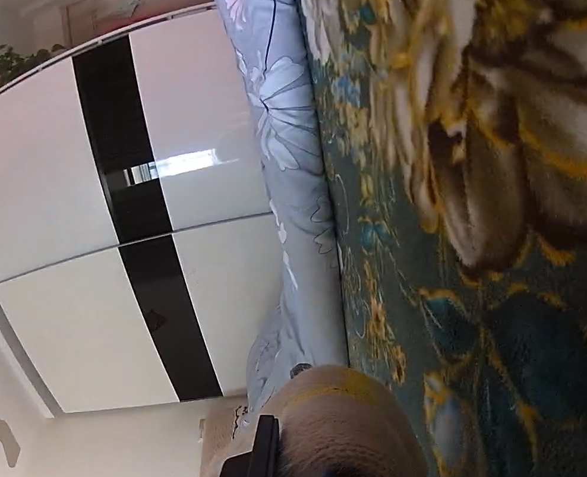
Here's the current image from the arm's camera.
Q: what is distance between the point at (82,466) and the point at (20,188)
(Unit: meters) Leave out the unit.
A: 1.64
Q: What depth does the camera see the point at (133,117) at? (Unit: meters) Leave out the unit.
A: 1.49
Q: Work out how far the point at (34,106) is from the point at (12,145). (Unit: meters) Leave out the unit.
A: 0.23
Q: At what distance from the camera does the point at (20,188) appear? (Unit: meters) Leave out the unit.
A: 1.51
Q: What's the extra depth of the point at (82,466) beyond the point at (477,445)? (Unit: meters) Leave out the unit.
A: 1.49
